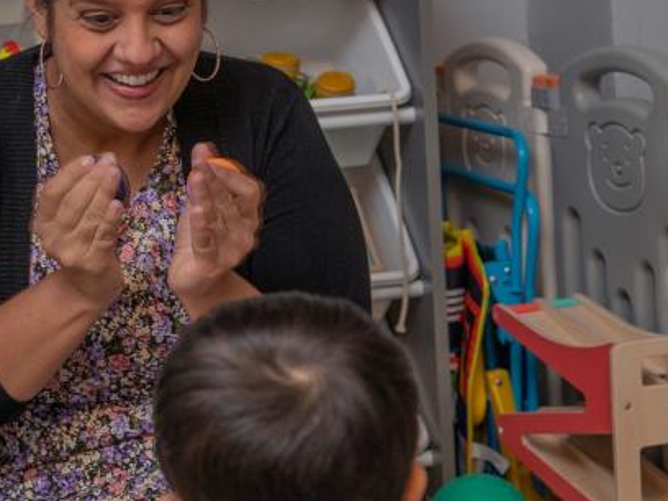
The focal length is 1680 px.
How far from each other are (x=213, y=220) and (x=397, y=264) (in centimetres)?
103

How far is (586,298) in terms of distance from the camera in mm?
2417

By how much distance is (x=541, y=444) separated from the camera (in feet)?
7.65

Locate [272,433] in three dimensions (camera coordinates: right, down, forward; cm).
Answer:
(-4, 11, 103)

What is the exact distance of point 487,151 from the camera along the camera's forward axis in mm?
2721

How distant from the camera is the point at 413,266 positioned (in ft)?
7.96

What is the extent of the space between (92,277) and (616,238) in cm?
115

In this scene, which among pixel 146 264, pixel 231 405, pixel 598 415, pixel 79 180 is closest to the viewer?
pixel 231 405

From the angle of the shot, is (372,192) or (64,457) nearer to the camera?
(64,457)

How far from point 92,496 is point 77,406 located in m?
0.11

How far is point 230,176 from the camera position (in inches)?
56.6

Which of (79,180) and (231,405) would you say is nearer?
(231,405)

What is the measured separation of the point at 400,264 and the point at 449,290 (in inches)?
5.7

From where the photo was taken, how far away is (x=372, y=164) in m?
2.53

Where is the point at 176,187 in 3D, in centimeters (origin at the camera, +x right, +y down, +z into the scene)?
(-16, -6, 166)

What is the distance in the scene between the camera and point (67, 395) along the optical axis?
160 centimetres

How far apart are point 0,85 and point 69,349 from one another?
1.04ft

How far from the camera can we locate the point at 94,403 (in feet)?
5.29

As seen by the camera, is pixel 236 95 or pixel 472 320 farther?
pixel 472 320

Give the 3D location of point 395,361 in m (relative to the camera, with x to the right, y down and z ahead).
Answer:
(0.04, 0.07, 1.09)

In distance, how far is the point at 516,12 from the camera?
113 inches

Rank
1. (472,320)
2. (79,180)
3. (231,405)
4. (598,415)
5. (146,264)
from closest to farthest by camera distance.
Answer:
(231,405) → (79,180) → (146,264) → (598,415) → (472,320)

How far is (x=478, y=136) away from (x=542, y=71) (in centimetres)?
25
